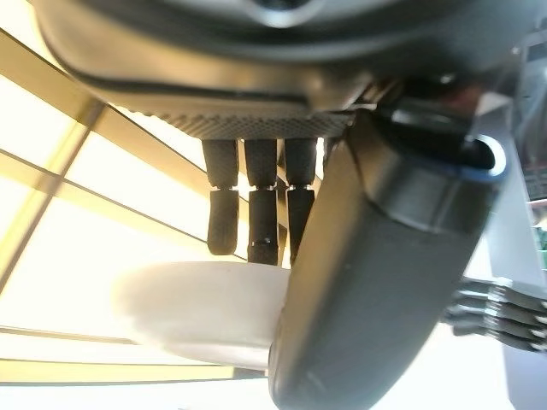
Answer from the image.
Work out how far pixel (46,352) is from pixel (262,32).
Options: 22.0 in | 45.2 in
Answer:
22.0 in
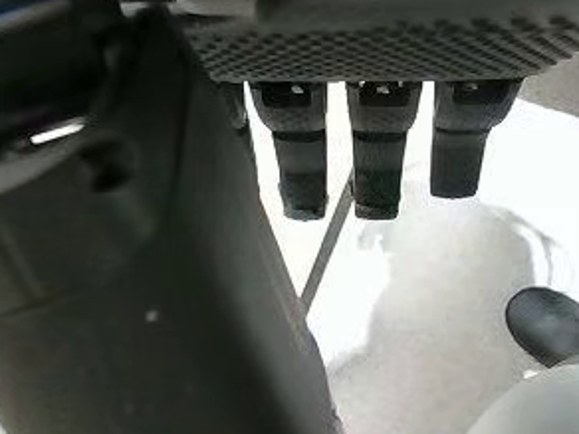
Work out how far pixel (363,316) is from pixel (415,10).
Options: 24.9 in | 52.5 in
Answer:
24.9 in
